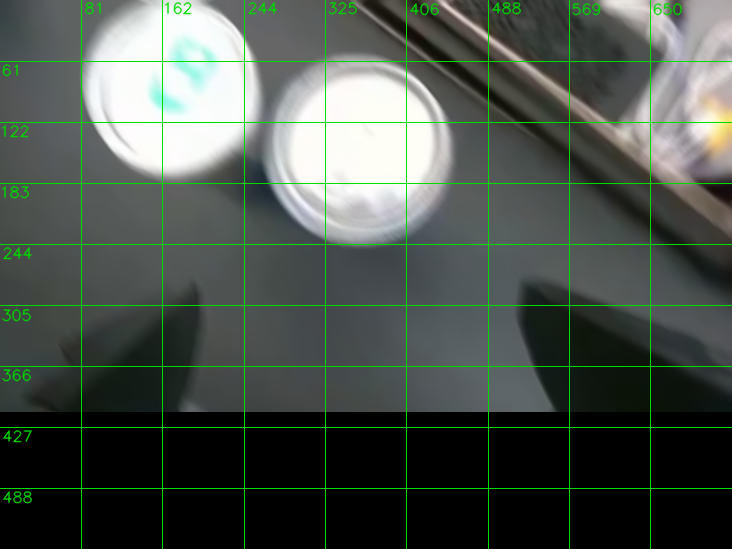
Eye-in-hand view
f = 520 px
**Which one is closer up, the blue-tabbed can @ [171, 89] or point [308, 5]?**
It looks like the blue-tabbed can @ [171, 89] is nearer.

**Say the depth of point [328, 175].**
16.6 cm, roughly.

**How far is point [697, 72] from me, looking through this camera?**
Looks like 121.1 cm.

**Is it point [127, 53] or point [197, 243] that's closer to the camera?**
I'd say point [127, 53].

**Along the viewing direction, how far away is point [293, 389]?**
Maybe 28.7 cm.

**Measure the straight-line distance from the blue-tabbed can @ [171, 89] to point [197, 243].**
It comes to 14.9 cm.

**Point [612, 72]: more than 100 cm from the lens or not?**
no

